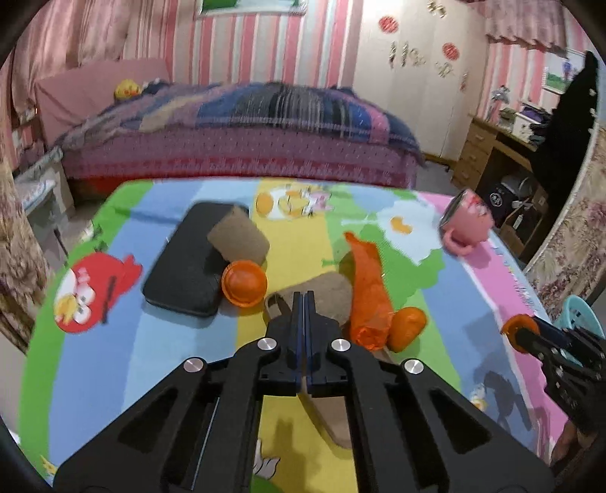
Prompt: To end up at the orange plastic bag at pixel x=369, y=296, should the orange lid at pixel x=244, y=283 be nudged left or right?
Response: Right

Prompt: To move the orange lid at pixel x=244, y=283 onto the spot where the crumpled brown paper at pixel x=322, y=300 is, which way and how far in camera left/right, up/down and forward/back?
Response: 64 millimetres to the right, 7 millimetres down and 27 millimetres back

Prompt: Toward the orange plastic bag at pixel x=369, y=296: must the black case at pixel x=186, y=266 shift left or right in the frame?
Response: Right

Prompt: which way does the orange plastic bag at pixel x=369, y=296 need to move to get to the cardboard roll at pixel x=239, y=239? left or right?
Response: Left

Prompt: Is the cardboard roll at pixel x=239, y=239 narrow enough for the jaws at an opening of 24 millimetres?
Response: No

